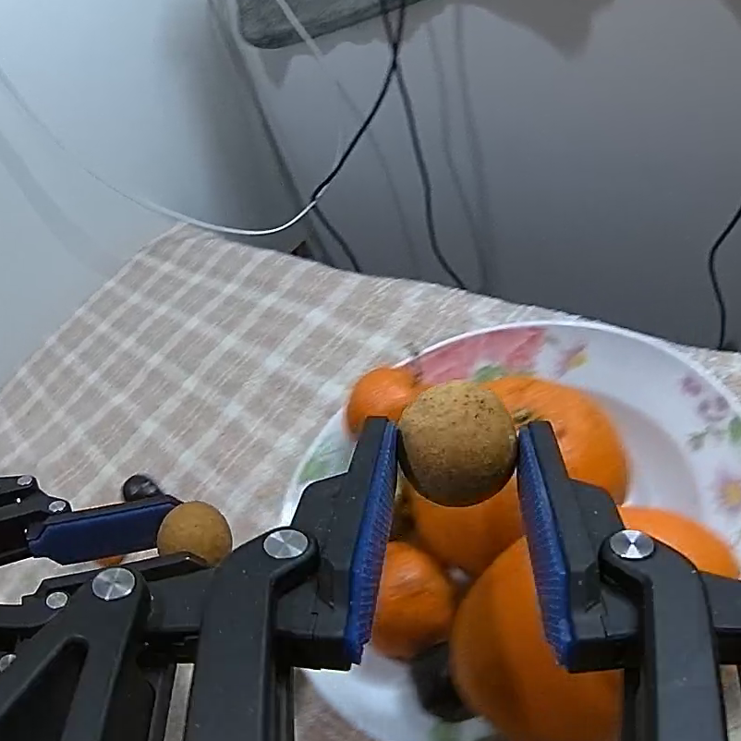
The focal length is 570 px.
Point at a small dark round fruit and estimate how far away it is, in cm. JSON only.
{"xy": [458, 441], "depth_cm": 11.3}
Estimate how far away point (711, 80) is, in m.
0.304
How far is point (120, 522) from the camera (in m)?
0.156
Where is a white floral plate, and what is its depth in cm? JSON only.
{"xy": [700, 461], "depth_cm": 18.5}
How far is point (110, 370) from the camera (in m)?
0.355
